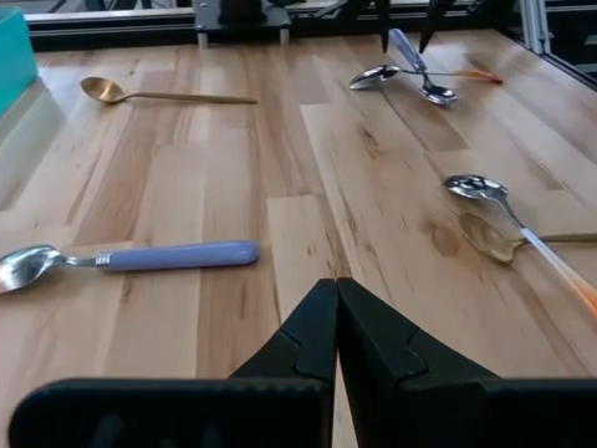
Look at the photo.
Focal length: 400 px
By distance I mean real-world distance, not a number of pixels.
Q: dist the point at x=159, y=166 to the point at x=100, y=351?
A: I'd say 16.5 centimeters.
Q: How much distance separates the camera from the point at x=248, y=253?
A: 24.1 centimeters from the camera.
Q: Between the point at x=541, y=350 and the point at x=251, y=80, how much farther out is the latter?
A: It's 25.0 centimeters farther away.
